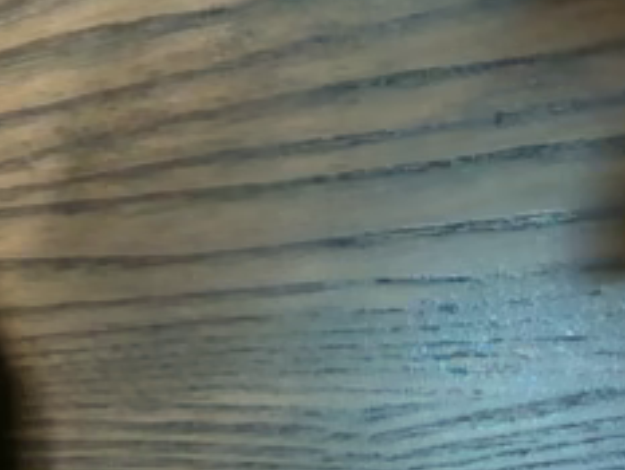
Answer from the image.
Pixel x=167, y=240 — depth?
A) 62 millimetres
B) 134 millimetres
B
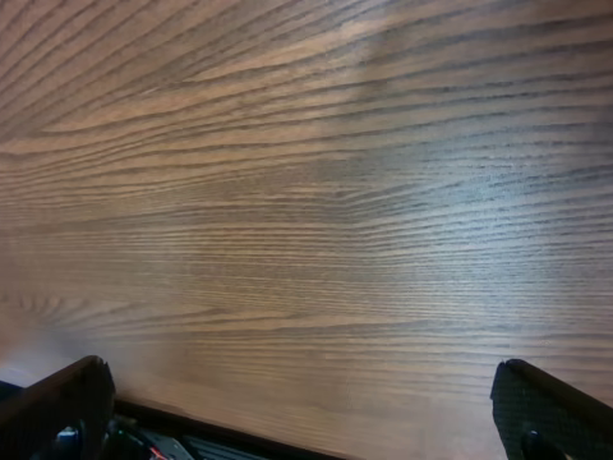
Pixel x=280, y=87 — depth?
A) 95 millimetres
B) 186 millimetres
B
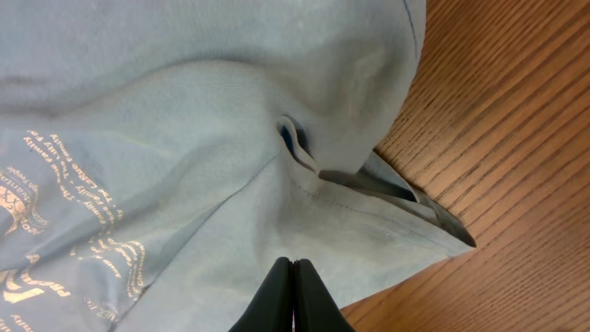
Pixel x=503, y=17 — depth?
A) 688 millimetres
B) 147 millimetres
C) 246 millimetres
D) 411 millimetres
B
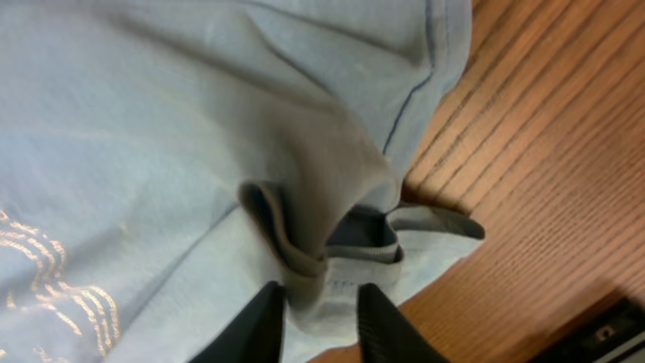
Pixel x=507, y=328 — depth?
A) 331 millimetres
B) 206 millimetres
B
